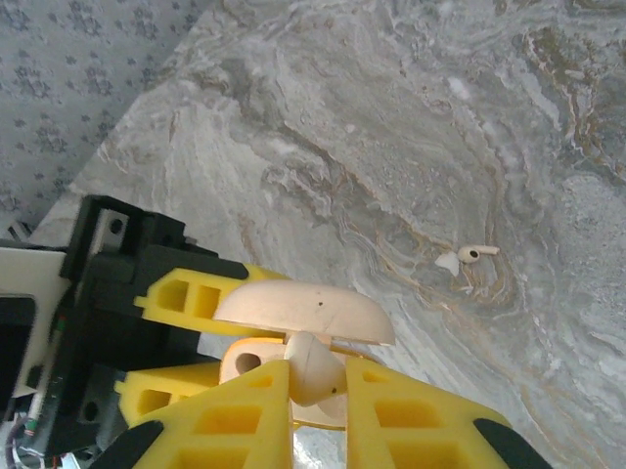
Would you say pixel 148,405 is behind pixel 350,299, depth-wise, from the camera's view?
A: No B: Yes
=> B
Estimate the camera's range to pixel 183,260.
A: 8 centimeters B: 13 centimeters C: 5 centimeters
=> B
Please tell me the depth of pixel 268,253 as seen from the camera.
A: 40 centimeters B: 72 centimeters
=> A
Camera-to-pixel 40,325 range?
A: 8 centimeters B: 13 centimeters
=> B
